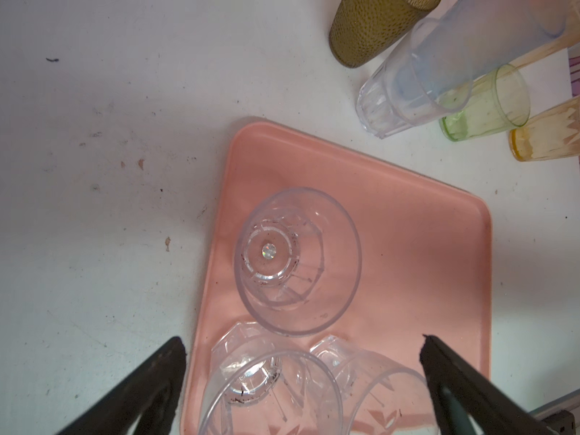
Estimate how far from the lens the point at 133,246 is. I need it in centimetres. About 19.7 cm
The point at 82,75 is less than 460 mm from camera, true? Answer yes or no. Yes
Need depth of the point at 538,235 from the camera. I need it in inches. About 16.2 in
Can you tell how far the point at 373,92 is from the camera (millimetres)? About 253 mm
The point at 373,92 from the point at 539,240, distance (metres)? About 0.423 m
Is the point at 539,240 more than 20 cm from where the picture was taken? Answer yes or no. Yes
